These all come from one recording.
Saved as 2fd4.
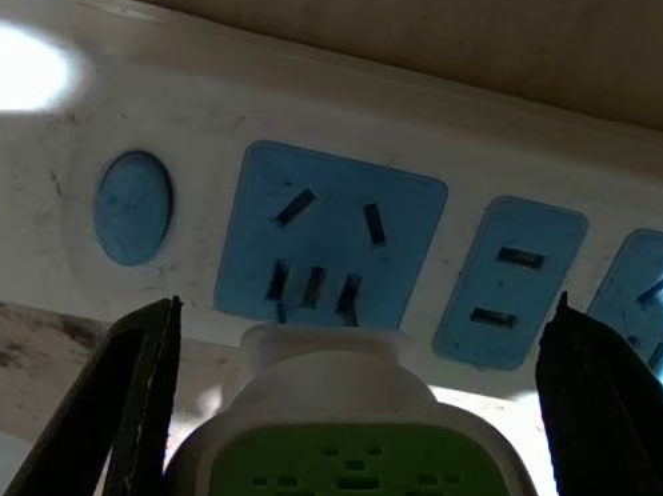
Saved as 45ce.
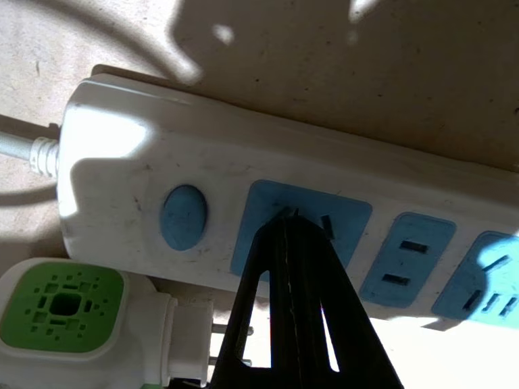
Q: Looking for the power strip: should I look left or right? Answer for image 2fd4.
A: left
